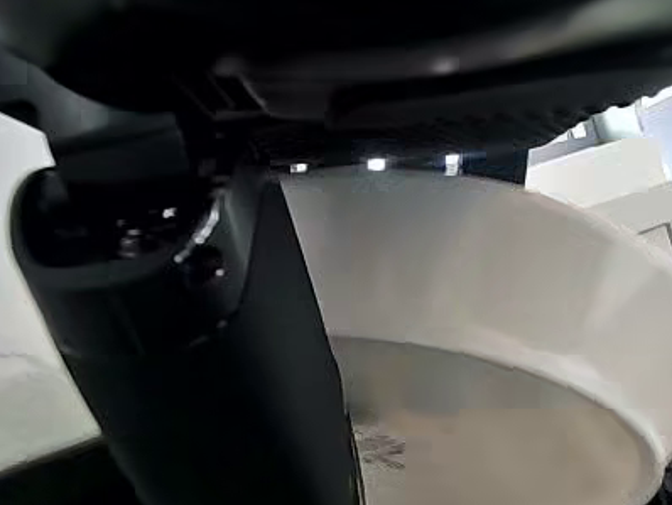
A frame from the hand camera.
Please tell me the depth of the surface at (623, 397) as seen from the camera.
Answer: That's 11.2 centimetres.
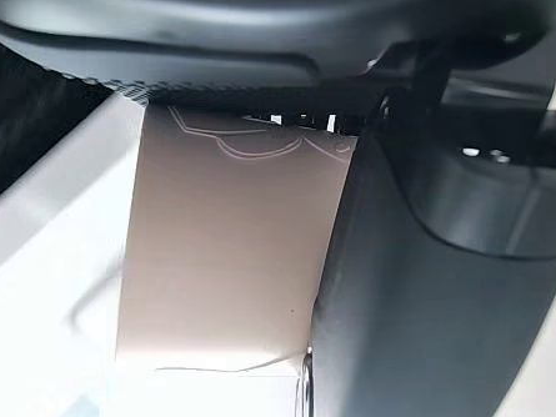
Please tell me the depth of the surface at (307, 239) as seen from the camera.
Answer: That's 10.2 centimetres.
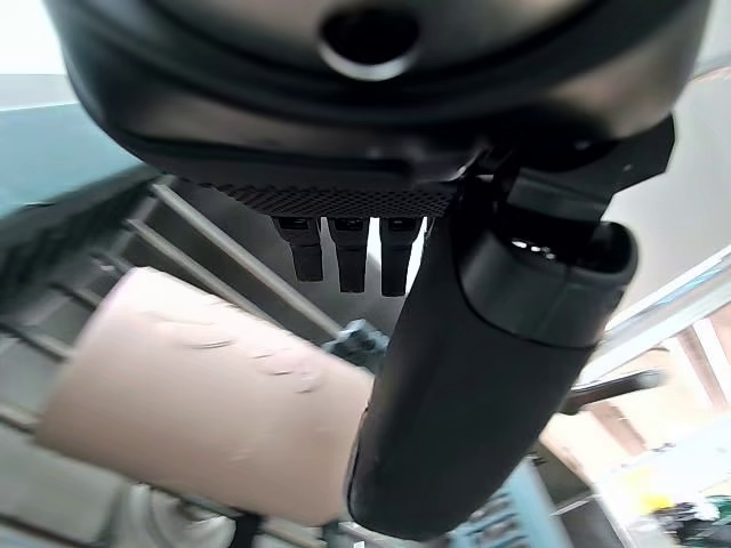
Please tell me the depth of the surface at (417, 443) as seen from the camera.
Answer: That's 8.6 centimetres.
